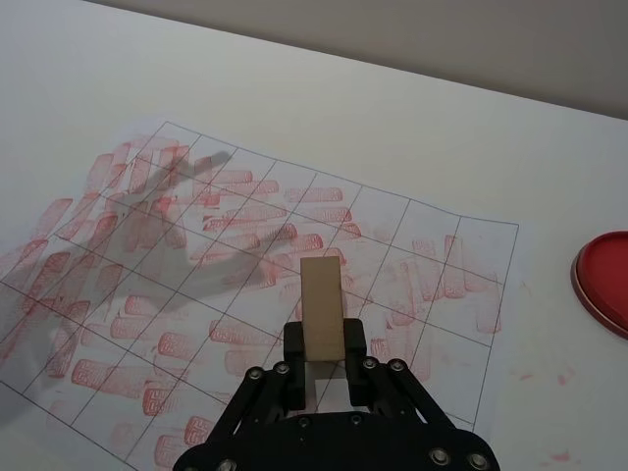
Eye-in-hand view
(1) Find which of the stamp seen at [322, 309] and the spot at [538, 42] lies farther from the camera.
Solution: The spot at [538, 42].
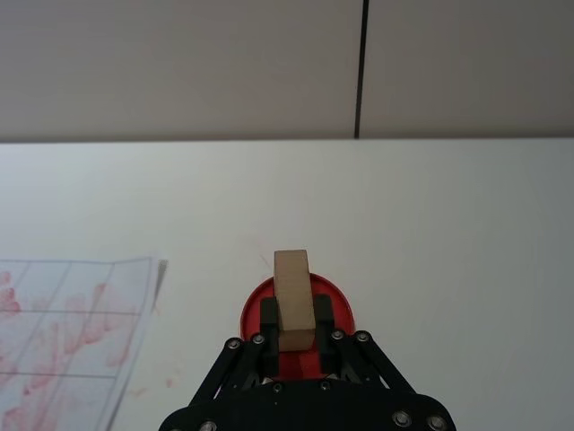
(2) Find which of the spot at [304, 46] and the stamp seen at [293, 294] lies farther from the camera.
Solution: The spot at [304, 46].
